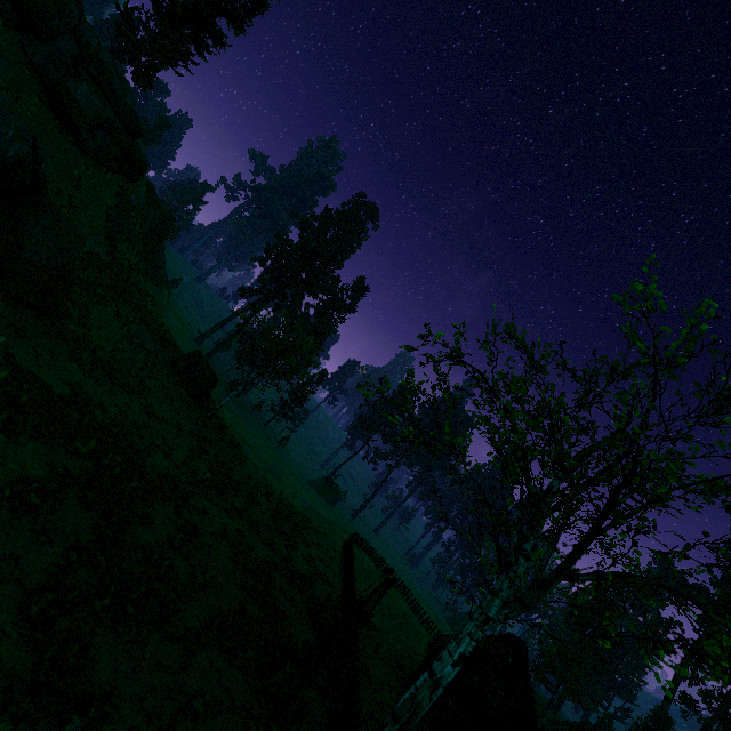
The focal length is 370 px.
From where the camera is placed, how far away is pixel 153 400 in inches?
818

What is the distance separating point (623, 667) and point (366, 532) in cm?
5904

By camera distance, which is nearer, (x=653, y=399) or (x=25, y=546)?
(x=25, y=546)

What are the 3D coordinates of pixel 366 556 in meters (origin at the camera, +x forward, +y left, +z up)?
(40.53, -0.06, -21.22)

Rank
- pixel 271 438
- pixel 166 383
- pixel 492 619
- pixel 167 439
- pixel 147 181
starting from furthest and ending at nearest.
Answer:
1. pixel 271 438
2. pixel 147 181
3. pixel 166 383
4. pixel 167 439
5. pixel 492 619

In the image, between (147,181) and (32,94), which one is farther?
(147,181)

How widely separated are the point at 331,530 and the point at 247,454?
12136 mm

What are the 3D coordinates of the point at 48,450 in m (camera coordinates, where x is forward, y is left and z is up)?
(10.54, 9.14, -2.45)

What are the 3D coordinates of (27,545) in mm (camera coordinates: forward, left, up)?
(8438, 7792, -4153)

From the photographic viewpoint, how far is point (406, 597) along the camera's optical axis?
151 feet

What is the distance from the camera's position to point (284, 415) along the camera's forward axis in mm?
72375

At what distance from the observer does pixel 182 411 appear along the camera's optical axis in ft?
77.1

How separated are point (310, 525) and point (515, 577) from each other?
26.6 meters

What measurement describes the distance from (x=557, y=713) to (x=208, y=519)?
260 feet

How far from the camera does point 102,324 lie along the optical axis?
64.6 feet

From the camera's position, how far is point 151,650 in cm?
894

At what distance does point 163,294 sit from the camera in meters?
39.0

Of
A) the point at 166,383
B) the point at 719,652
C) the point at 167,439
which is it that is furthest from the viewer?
the point at 166,383

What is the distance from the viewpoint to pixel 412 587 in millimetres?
66125

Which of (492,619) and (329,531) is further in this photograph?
(329,531)

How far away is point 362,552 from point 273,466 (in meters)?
14.9

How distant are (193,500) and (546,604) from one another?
1436cm

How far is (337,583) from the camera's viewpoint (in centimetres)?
2695
